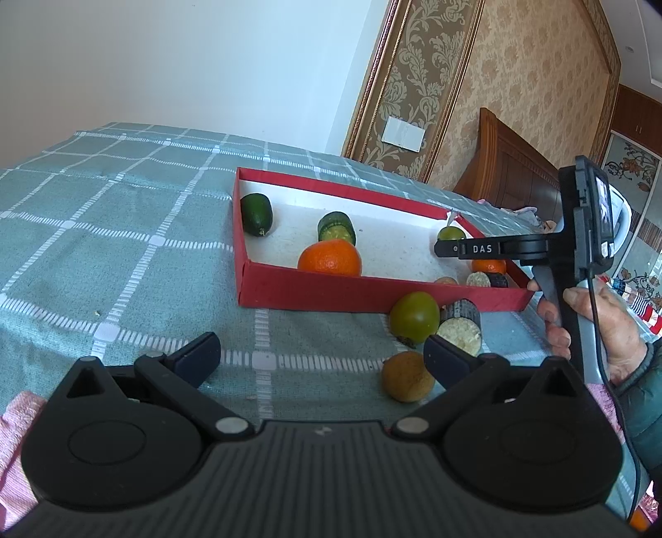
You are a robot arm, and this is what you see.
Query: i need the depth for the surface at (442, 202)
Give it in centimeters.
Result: The surface at (442, 202) sits about 62.1 cm away.
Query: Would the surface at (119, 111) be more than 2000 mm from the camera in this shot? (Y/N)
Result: N
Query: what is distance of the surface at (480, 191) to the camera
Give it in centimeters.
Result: About 115.0 cm.
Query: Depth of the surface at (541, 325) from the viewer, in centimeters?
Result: Roughly 28.5 cm from the viewpoint.
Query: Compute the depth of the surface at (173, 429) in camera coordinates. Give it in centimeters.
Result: It's 5.4 cm away.
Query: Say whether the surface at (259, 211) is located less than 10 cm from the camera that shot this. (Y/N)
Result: N
